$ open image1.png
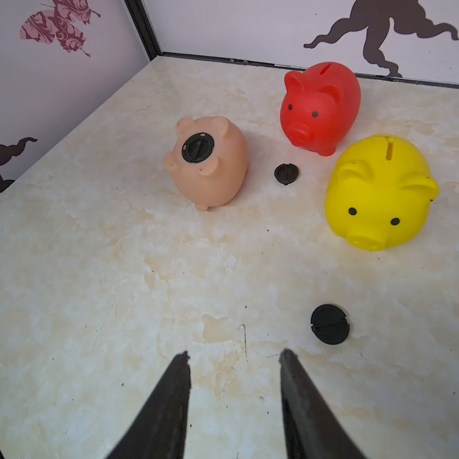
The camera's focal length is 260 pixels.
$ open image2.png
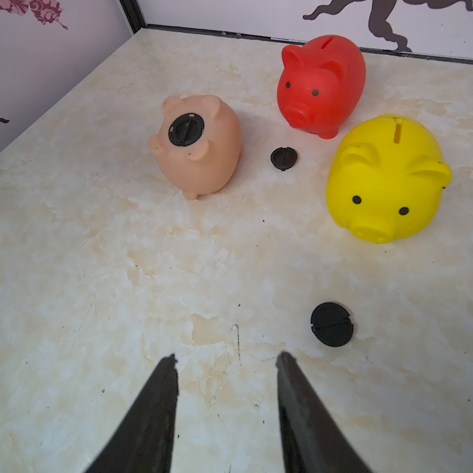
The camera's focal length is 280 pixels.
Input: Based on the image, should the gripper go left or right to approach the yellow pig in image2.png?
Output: right
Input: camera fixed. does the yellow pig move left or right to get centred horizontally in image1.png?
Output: left
